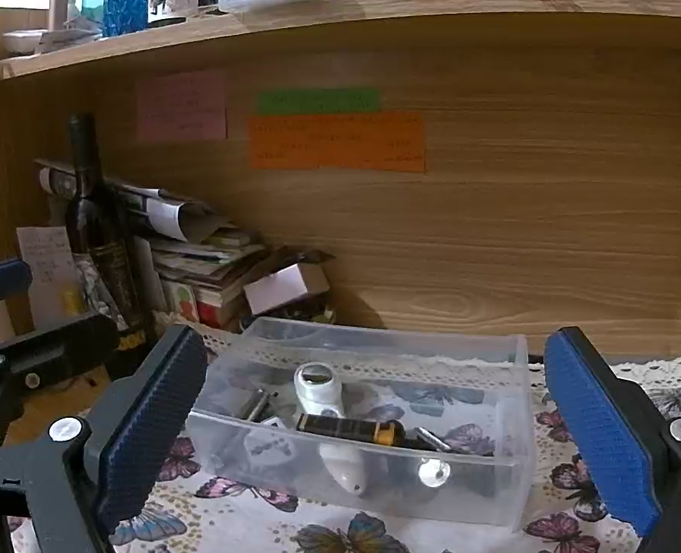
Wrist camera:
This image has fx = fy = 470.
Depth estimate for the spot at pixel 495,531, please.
28.4 cm
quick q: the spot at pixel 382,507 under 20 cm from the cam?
no
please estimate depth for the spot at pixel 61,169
47.0 cm
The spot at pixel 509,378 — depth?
44.4 cm
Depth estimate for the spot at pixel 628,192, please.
40.9 cm
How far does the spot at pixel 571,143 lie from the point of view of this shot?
41.3 cm
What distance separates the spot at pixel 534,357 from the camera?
47.0 cm
